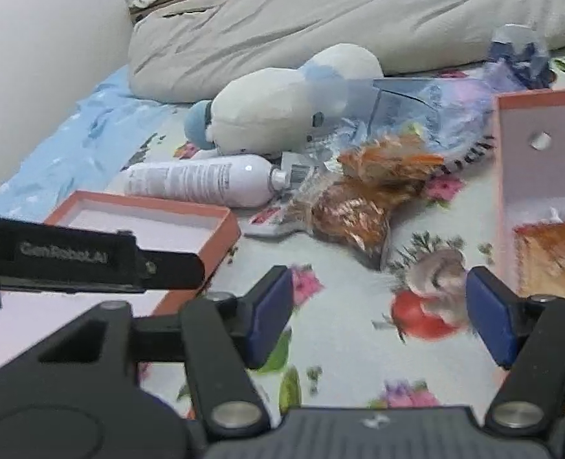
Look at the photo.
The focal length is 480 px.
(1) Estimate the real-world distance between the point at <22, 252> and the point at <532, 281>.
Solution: approx 35.1 centimetres
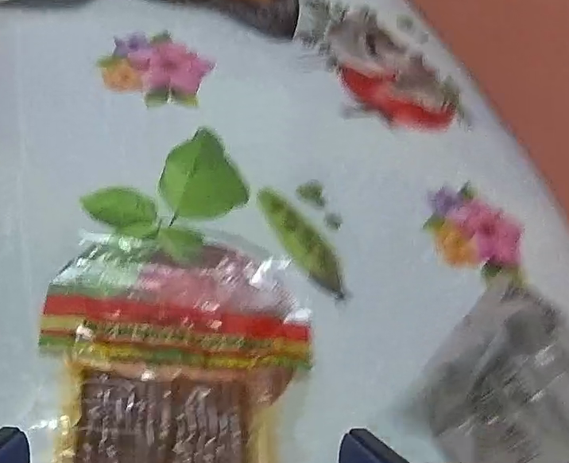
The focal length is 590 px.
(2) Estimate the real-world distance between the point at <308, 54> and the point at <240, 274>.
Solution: approx 15.7 centimetres
